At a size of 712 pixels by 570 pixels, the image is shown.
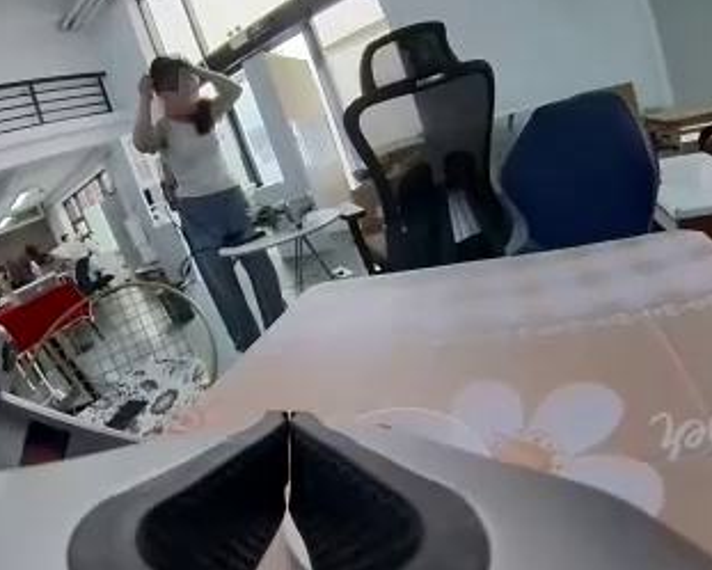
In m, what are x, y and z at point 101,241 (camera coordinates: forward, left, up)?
(5.162, 4.576, 0.708)

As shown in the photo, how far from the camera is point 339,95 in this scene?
386.7cm

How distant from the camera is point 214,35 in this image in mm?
3800

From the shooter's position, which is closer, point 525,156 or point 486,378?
point 486,378

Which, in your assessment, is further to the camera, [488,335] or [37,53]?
[37,53]

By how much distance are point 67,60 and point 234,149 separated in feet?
11.421

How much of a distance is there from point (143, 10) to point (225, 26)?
1.686m

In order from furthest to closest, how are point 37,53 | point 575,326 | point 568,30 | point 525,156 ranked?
point 37,53
point 568,30
point 525,156
point 575,326

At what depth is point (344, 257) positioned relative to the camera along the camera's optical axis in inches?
118.48

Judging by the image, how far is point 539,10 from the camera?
2.413 meters

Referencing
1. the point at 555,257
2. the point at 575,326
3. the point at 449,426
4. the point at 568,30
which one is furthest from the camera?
the point at 568,30

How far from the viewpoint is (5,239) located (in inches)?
178.83

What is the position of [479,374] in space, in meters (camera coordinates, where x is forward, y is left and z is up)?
(0.325, -0.117, -0.084)

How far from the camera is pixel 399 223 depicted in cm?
112.6

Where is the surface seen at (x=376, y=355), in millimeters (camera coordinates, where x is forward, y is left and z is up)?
(398, -24, -81)

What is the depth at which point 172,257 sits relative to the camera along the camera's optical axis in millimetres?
3571

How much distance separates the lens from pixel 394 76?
0.873 m

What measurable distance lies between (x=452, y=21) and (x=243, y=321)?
3.213 meters

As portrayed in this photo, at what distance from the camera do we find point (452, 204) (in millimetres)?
1074

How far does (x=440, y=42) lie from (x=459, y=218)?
0.532 meters

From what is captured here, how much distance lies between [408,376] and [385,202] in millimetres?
809

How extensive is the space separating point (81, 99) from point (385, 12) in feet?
15.815

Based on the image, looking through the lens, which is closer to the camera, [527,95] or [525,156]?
[525,156]
